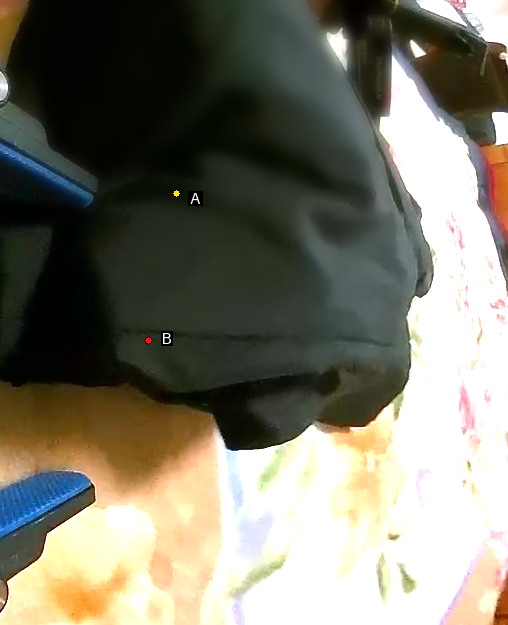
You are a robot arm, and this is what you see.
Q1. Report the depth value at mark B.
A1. 93 mm.

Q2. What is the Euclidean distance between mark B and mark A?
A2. 38 mm.

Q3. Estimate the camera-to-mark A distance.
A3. 107 mm.

